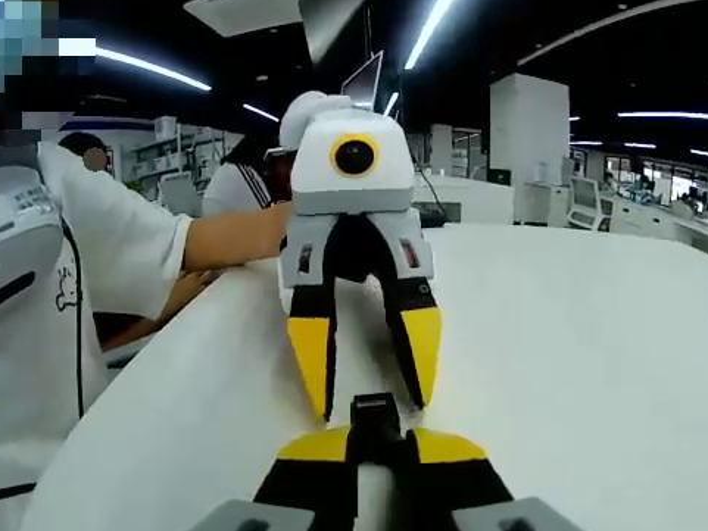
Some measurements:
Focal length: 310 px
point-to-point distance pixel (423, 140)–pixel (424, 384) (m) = 6.080
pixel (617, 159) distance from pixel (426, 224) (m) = 5.861
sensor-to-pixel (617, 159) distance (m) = 3.853
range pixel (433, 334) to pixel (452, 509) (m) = 0.105
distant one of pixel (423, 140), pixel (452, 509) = pixel (423, 140)
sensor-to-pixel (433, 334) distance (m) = 0.159
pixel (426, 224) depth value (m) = 0.578
